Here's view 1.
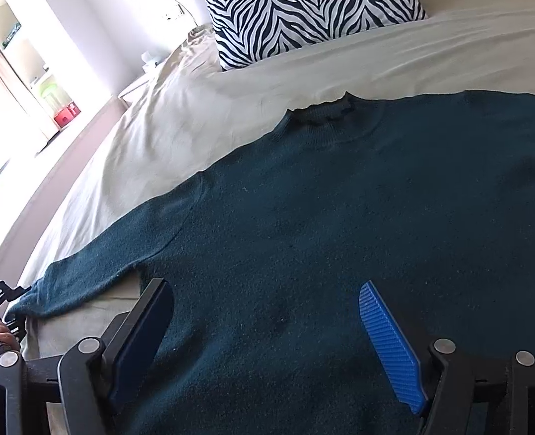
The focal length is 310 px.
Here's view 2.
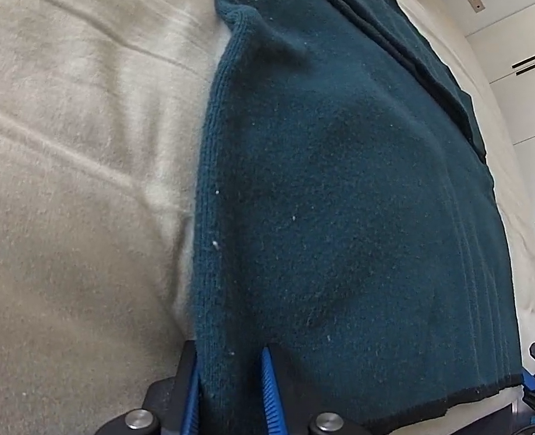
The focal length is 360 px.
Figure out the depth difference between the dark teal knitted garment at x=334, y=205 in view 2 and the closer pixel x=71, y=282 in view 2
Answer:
Roughly 3.3 inches.
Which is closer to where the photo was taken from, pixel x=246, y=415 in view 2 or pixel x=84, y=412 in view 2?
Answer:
Pixel x=84, y=412 in view 2.
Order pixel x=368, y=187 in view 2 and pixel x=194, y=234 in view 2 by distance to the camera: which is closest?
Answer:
Pixel x=194, y=234 in view 2.
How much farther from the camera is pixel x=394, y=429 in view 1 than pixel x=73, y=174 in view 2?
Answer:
2.4 inches.
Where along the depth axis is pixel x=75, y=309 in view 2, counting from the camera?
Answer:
Roughly 3.1 inches.
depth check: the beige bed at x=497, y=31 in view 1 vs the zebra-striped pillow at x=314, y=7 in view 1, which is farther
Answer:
The zebra-striped pillow.
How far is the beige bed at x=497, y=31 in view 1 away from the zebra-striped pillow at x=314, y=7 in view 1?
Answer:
Roughly 17.9 inches.
